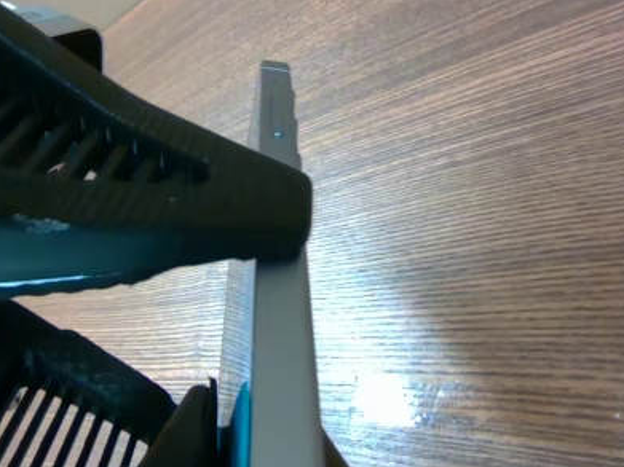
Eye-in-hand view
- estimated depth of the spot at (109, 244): 58 mm.
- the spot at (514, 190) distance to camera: 205 mm.
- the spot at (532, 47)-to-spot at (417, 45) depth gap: 38 mm.
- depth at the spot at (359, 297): 230 mm.
